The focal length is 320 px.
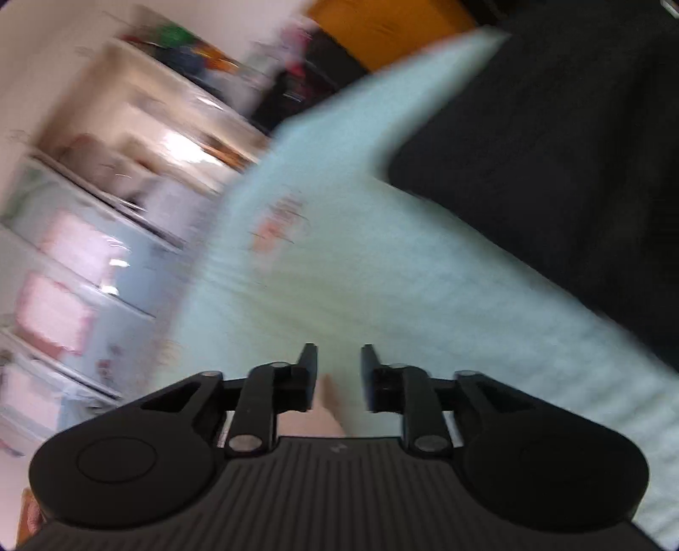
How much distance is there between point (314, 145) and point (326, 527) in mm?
554

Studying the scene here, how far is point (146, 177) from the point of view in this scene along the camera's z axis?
2304mm

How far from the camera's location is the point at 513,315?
0.459ft

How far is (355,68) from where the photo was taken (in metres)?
1.096

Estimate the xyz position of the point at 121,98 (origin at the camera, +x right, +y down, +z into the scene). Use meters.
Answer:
(-2.239, -1.834, 2.268)

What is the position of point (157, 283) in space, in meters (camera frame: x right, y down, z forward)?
(-1.387, 0.037, 2.114)

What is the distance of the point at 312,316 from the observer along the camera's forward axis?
10.97 inches

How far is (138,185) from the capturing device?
222.2 cm

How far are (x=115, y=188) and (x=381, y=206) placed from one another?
2667mm

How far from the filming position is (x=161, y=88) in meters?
2.145

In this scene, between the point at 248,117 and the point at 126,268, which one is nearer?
the point at 248,117

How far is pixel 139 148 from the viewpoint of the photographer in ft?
8.285

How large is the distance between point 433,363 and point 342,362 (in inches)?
3.05

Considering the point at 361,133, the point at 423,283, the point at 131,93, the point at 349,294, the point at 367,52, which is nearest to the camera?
the point at 423,283

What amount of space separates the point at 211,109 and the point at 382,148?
2527 mm

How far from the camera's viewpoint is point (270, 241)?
456 millimetres

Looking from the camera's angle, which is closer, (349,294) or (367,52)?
(349,294)

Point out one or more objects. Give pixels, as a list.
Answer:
- big black garment [551,170]
